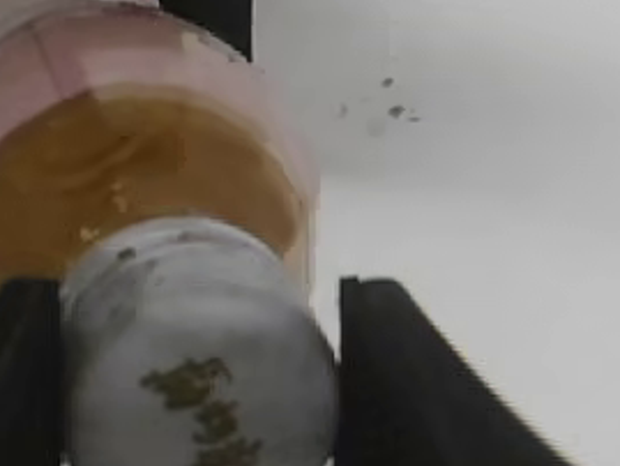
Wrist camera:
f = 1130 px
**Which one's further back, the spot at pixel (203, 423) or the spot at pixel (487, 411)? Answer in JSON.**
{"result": "spot at pixel (203, 423)"}

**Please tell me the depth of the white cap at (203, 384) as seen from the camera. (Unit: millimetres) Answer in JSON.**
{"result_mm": 113}

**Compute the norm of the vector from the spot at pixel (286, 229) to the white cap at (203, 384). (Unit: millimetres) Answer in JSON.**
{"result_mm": 50}

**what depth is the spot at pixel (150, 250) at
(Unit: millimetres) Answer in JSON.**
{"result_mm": 121}

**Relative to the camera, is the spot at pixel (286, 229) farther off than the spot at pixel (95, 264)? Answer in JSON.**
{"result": true}

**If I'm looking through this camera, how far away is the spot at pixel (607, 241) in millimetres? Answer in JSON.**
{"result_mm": 383}

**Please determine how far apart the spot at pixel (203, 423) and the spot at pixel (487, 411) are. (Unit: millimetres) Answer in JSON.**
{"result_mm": 33}

